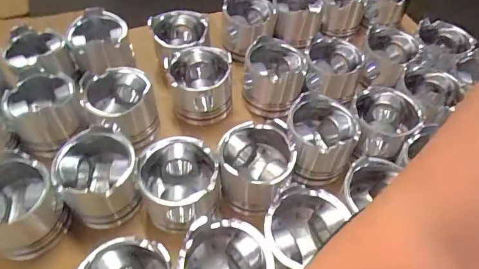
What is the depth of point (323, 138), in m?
0.464
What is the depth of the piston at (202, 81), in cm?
56.3
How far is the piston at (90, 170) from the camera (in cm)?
45.2
